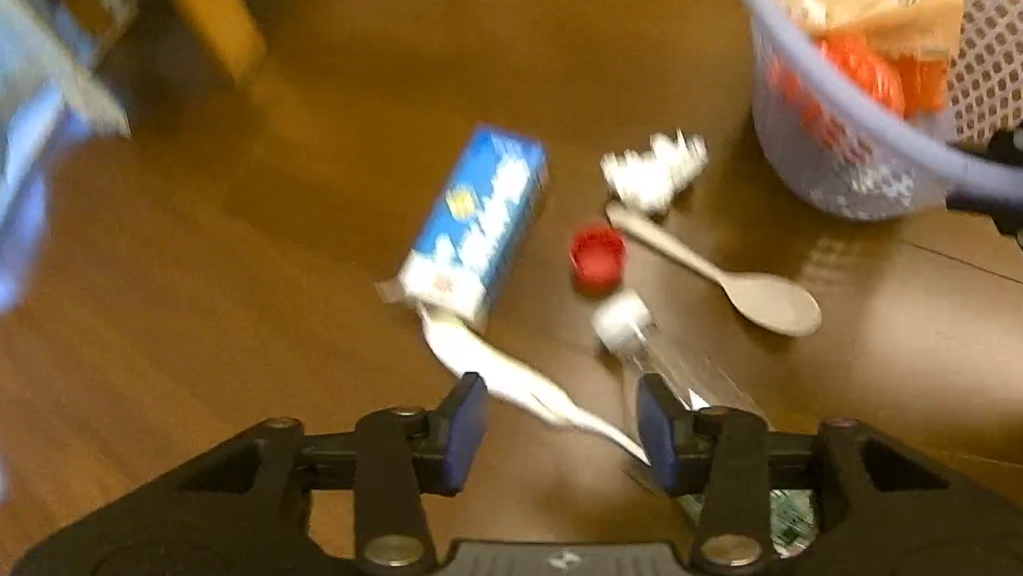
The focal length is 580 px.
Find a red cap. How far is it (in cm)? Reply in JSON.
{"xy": [598, 248], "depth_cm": 37.1}
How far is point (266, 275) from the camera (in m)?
0.396
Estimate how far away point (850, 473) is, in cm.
7.1
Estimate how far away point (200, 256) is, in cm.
40.8
